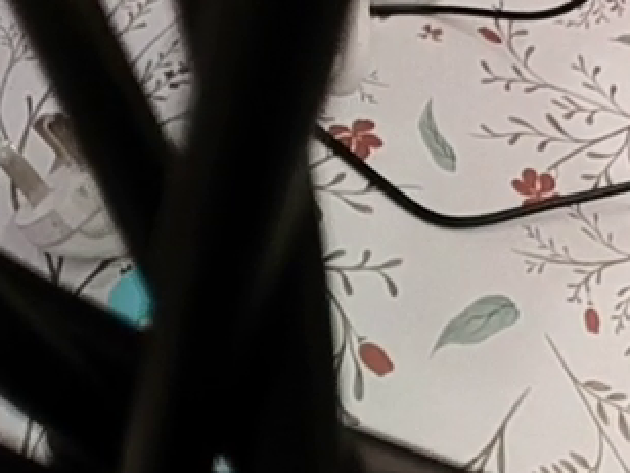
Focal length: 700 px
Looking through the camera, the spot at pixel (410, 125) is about 0.235 meters away.
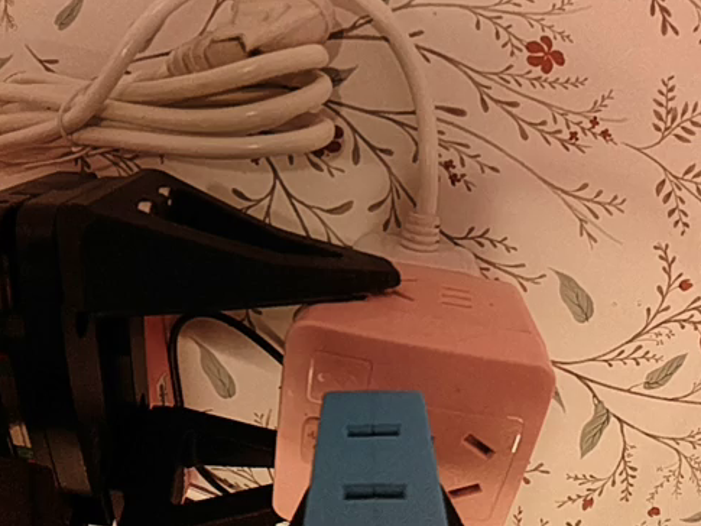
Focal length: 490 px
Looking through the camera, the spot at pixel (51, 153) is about 0.183 meters away.
